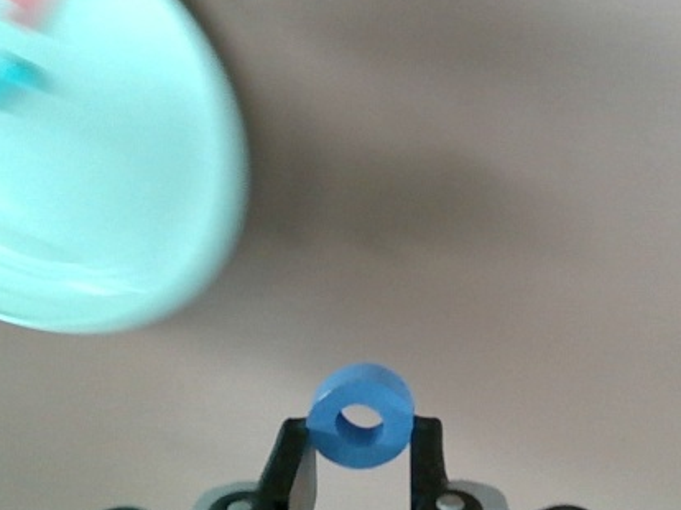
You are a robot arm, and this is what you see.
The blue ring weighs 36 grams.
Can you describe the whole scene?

A gripper with black fingers holds a blue ring above a plain greyish-beige surface. At the upper left is part of a pale turquoise round dish, with blurry red and teal bits at its edge. Soft shadows fall across the surface.

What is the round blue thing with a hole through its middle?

A blue ring

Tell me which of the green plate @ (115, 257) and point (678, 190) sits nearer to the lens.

point (678, 190)

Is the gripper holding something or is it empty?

The gripper is holding something between its fingers.

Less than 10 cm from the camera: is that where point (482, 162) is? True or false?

False

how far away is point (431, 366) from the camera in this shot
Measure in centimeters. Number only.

33.0

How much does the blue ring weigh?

36 grams

